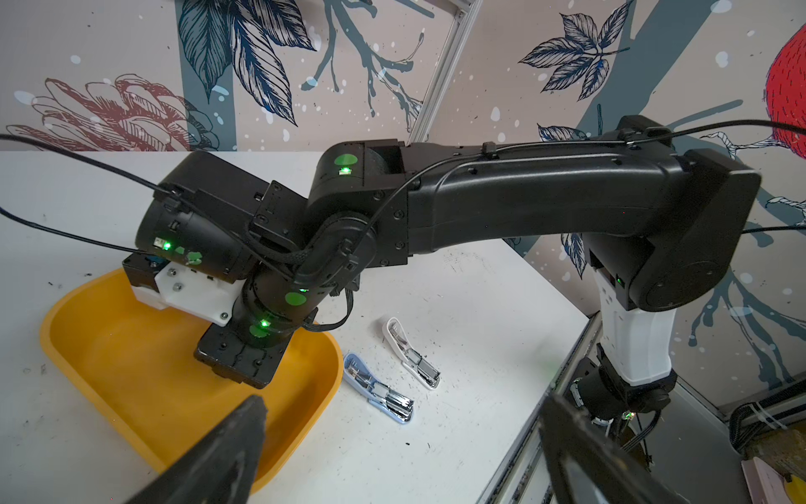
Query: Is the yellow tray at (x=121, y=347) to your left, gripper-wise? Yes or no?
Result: yes
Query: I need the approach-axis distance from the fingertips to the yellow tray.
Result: 0.160 m
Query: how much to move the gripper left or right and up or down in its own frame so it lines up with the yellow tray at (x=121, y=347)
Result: left by 0.287 m / down by 0.132 m
